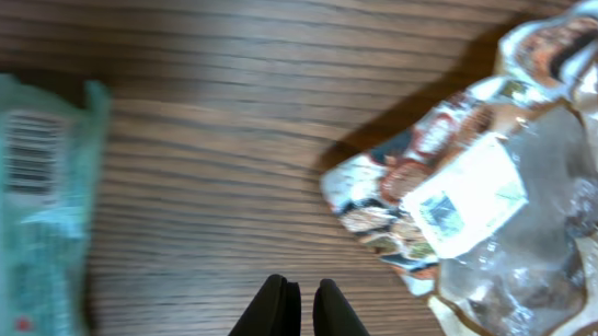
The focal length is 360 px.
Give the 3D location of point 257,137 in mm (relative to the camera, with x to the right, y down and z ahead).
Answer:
(-17, -13, 152)

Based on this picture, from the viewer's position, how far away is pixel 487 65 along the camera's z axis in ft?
0.579

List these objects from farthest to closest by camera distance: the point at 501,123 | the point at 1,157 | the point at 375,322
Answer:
the point at 375,322 → the point at 501,123 → the point at 1,157

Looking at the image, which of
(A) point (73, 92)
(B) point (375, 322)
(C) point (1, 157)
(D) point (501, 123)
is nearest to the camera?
(C) point (1, 157)

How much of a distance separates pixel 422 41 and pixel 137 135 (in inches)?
5.10

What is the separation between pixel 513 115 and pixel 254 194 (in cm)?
11.7

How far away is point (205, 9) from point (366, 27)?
67 millimetres

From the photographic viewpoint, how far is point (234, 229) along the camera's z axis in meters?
0.161

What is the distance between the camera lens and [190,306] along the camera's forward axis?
16.5cm

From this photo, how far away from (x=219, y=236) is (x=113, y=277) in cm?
4.7

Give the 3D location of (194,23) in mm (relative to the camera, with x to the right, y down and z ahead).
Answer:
(-39, -54, 132)

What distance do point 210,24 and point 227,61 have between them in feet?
0.048

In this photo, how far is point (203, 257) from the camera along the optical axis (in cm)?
16.0

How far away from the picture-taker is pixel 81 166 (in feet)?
0.376

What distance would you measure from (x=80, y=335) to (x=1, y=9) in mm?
112

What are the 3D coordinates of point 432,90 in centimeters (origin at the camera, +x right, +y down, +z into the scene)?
(6.4, -3.8, 17.1)

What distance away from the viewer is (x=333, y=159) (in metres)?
0.165

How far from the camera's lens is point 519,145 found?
0.493 feet

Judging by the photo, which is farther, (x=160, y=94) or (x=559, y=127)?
(x=559, y=127)

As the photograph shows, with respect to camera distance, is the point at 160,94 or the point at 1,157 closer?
the point at 1,157

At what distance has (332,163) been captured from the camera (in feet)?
0.545

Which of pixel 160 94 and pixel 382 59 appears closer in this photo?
pixel 160 94

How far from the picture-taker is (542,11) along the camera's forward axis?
0.177 m
